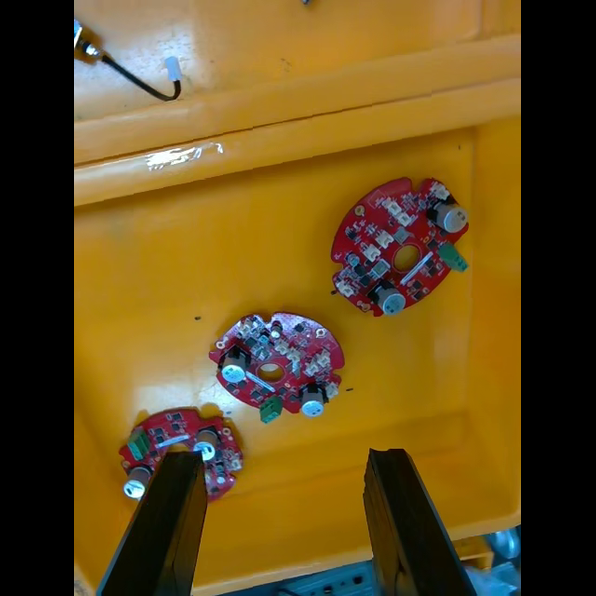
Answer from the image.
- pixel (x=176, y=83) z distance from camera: 19.3 cm
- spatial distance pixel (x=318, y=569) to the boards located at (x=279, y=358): 16.5 cm
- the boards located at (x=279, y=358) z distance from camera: 25.5 cm
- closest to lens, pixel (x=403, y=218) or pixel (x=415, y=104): pixel (x=415, y=104)
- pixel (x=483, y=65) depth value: 14.5 cm
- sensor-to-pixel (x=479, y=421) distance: 29.7 cm
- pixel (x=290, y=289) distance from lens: 24.7 cm
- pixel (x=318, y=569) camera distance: 27.1 cm
